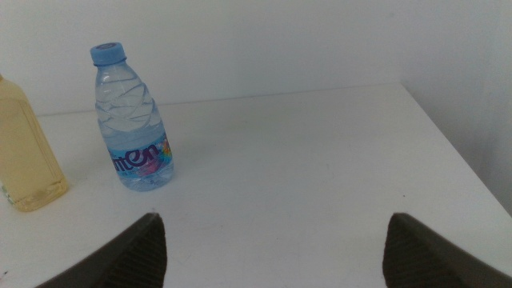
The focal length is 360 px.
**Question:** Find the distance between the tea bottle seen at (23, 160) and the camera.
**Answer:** 39.6 cm

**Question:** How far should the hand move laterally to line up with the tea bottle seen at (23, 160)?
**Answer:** 25.9 cm left

